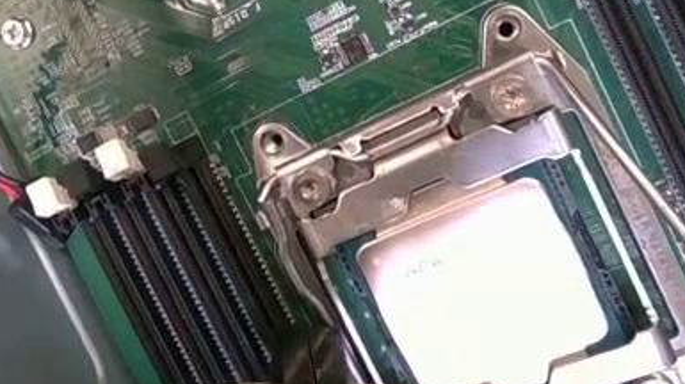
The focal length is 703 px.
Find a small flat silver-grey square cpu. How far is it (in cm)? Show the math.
Pixel: (488, 288)
Edge pixels: (396, 343), (579, 253)
Size in the image = sqrt((579 - 396)**2 + (343 - 253)**2) = 204 px
Physical size ~ 4.3 cm
Distance from the camera = focal length * physical size / size in the image = 703 * 4.3 / 204 = 14.8 cm
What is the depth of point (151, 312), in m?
0.175
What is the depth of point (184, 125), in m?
0.168
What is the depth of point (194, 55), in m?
0.164
